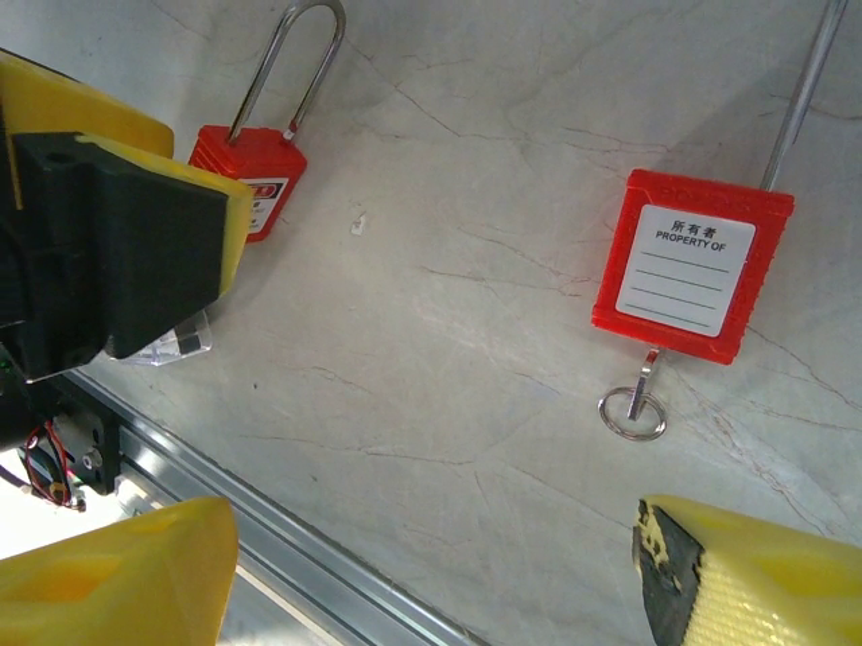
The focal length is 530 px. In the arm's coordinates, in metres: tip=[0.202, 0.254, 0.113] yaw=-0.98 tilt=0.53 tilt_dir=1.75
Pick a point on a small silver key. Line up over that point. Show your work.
Small silver key: at (647, 373)
Going straight down, the gripper lands at: (575, 358)
Offset right in the picture: about 0.025 m
Offset up in the picture: about 0.005 m (measured parallel to the ground, though from here the point appears below the landing spot)
Picture right, in the arm's axes = (cos(yaw), sin(yaw)) = (cos(-0.98), sin(-0.98)) = (0.557, -0.830)
Picture up, in the arm's axes = (-sin(yaw), cos(yaw)) = (0.830, 0.557)
Move = offset right * picture right + offset up * picture up = 0.025 * (0.557, -0.830) + 0.005 * (0.830, 0.557) = (0.018, -0.018) m
Target = tip + move = (0.202, 0.254) + (0.018, -0.018) = (0.220, 0.236) m
Distance to move = sqrt(0.018^2 + (-0.018)^2) = 0.025 m
Lined up to begin with (within 0.02 m)? 0.025 >= 0.02, so no
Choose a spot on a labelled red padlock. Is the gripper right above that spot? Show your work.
Labelled red padlock: at (691, 263)
Going straight down, the gripper lands at: (575, 358)
Offset right in the picture: about 0.033 m
Offset up in the picture: about 0.037 m
Picture right, in the arm's axes = (cos(yaw), sin(yaw)) = (cos(-0.98), sin(-0.98)) = (0.557, -0.830)
Picture up, in the arm's axes = (-sin(yaw), cos(yaw)) = (0.830, 0.557)
Move = offset right * picture right + offset up * picture up = 0.033 * (0.557, -0.830) + 0.037 * (0.830, 0.557) = (0.049, -0.007) m
Target = tip + move = (0.202, 0.254) + (0.049, -0.007) = (0.251, 0.247) m
Distance to move = sqrt(0.049^2 + (-0.007)^2) = 0.049 m
Lined up (within 0.02 m)? 0.049 >= 0.02, so no
